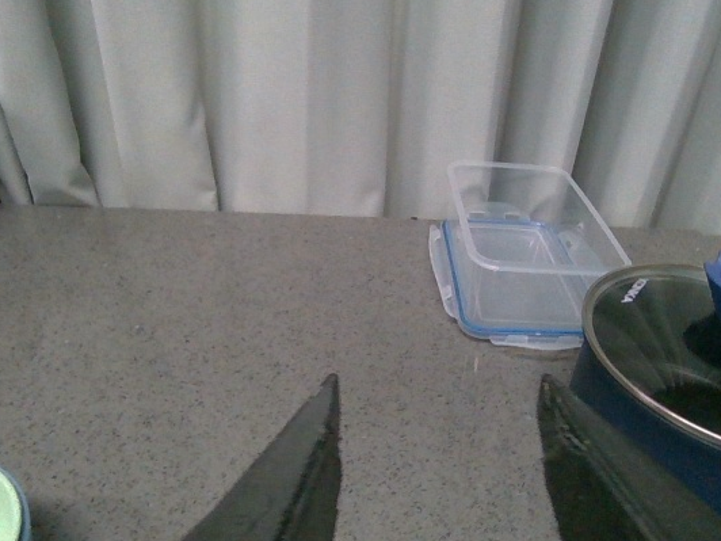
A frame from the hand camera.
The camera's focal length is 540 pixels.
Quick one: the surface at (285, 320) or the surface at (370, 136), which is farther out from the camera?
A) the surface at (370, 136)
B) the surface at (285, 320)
A
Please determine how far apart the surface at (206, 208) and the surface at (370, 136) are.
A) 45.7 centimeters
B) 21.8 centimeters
B
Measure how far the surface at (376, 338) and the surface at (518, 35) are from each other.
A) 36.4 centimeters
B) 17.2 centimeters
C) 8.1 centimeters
A
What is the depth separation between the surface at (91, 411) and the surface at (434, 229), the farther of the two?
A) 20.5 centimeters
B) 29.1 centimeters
A
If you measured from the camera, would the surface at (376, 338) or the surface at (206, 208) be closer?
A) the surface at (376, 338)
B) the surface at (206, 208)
A
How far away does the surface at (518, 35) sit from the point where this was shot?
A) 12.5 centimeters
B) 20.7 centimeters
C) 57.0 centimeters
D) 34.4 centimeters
C
